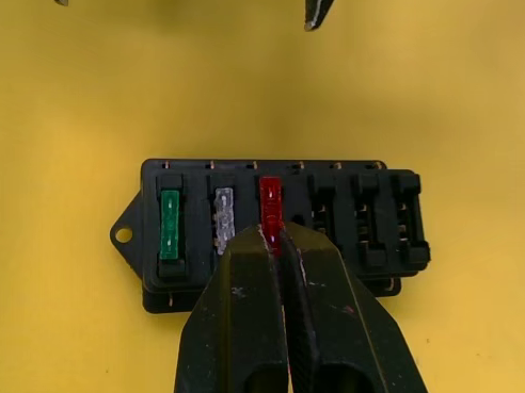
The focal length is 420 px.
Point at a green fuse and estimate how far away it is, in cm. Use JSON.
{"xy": [169, 196], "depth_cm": 11.9}
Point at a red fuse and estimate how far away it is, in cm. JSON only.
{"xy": [269, 185], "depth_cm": 10.6}
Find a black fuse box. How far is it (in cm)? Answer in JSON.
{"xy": [364, 202], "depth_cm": 13.5}
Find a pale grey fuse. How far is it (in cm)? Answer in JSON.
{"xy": [224, 201], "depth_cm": 12.2}
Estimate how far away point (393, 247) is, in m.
0.132
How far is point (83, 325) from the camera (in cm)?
12.1
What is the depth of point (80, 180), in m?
0.130
